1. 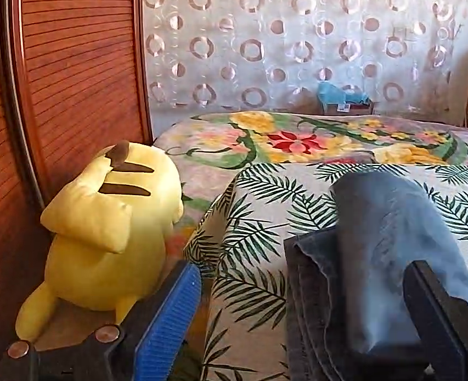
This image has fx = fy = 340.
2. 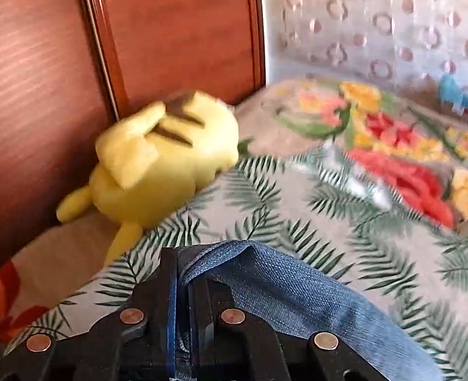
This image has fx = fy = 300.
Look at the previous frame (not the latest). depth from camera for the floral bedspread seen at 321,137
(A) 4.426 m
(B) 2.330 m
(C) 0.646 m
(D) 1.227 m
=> D
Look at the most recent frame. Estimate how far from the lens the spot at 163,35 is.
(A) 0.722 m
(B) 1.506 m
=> A
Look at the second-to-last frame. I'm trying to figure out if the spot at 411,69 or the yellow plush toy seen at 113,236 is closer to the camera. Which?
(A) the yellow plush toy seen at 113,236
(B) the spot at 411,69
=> A
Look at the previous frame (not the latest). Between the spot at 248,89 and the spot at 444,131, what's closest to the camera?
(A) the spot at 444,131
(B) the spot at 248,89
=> A
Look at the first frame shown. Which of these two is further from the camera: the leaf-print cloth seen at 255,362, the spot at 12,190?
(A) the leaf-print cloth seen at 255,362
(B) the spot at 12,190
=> B
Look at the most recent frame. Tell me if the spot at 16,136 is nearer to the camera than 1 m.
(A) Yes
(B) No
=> A
